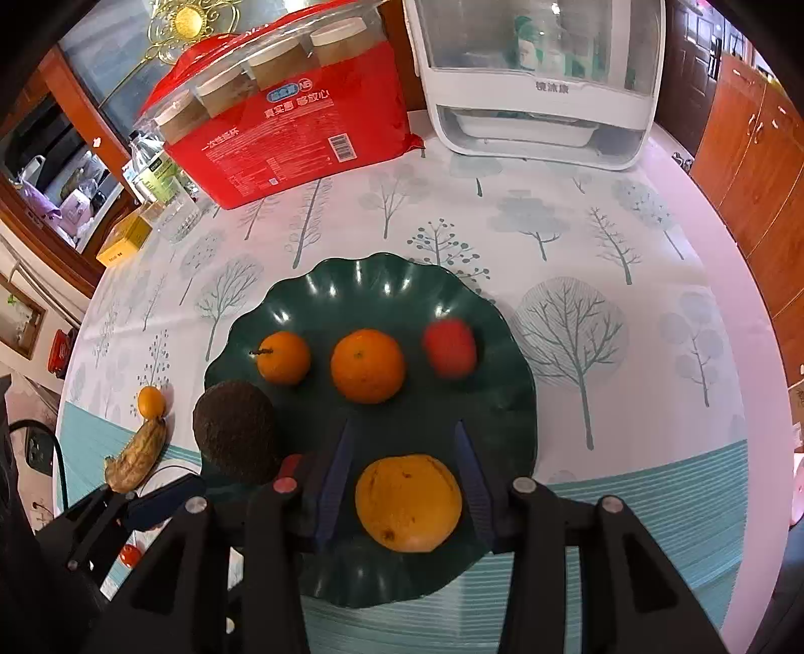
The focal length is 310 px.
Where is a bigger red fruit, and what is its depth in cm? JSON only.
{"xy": [447, 341], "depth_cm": 17.5}
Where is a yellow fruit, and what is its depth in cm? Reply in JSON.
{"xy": [406, 498], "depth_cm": 12.9}
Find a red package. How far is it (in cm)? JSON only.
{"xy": [336, 116], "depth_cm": 25.1}
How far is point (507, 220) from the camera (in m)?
0.248
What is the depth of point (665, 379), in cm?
16.5
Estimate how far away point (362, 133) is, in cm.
27.9
